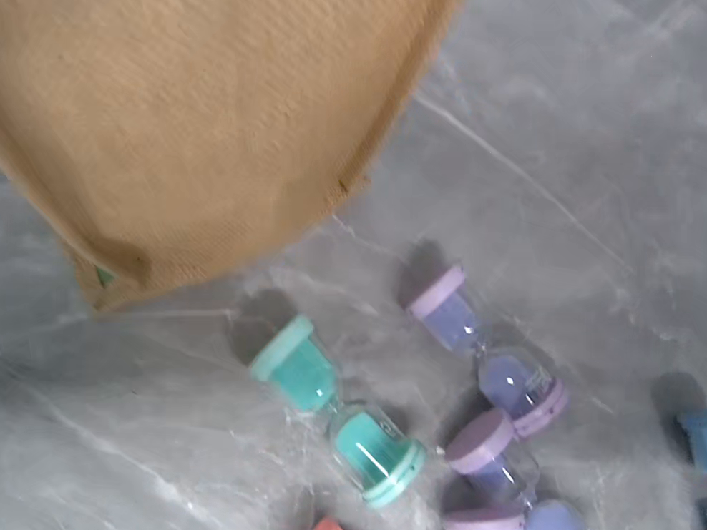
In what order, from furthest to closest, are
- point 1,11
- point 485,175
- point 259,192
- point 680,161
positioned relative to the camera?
point 680,161, point 485,175, point 259,192, point 1,11

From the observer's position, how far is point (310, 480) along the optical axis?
26.4cm

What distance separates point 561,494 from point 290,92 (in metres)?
0.278

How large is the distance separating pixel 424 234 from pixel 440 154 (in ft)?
0.196

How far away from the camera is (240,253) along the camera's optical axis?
26.1 cm

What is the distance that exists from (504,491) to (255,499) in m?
0.140

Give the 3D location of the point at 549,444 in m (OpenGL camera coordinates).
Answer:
(0.128, -0.111, -0.309)

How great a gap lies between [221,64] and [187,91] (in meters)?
0.014

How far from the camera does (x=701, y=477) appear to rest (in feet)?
1.081

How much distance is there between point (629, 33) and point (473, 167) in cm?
20.3

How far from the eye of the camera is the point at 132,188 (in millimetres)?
189

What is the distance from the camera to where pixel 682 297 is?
1.224 ft

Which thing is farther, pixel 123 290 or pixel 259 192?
pixel 123 290

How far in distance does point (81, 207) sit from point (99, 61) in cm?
7.9

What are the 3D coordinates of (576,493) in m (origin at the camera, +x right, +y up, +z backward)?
(0.144, -0.139, -0.303)

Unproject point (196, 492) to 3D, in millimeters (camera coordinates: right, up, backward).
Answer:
(-87, -117, -246)

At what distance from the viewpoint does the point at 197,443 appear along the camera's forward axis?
254mm

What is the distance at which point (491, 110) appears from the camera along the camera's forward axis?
0.380m

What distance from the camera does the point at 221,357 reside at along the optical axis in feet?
0.894

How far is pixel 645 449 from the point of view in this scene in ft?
1.068

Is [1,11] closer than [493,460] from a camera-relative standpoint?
Yes

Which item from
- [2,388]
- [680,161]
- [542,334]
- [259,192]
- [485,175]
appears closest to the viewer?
[259,192]

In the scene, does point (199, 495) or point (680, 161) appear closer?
point (199, 495)
